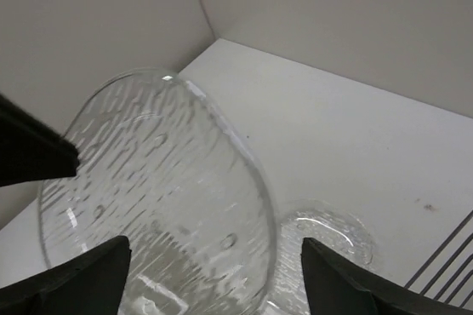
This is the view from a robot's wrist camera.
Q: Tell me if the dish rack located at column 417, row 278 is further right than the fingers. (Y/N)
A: Y
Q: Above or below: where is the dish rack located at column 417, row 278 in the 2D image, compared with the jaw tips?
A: below
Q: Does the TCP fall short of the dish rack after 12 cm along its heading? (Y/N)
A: N
